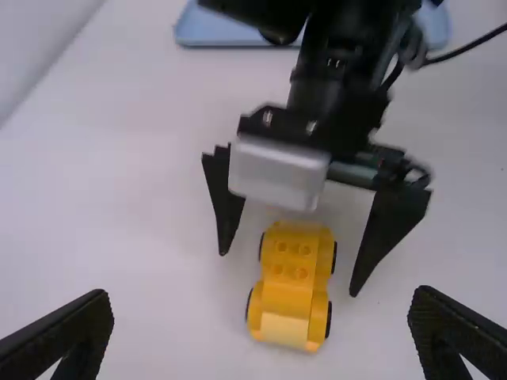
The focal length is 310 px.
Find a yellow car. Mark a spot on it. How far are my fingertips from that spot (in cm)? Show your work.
Where the fingertips would meet: at (261, 305), depth ≈ 9.5 cm
Yellow car: at (289, 306), depth ≈ 20.4 cm
Ahead = object depth − fingertip depth = 20.4 − 9.5 = 10.9 cm
Right of the fingertips ≈ 1.9 cm
Down from the fingertips ≈ 4.1 cm
Distance = √(ahead² + right² + down²) = √(10.9² + 1.9² + 4.1²) = 11.8 cm
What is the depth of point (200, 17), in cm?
47.1
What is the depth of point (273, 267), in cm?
21.5
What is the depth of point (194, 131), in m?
0.35
